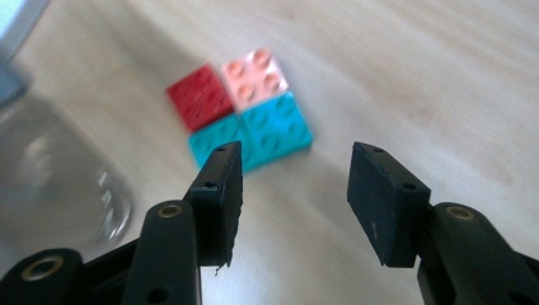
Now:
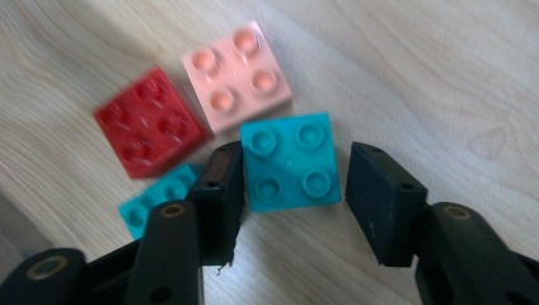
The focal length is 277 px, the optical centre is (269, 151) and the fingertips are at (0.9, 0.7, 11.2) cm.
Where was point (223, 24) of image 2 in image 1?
[248, 44]
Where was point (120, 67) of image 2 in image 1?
[179, 68]
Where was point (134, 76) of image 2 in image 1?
[191, 70]
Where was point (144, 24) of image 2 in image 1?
[197, 42]
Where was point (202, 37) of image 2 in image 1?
[235, 51]
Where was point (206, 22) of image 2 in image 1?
[238, 43]
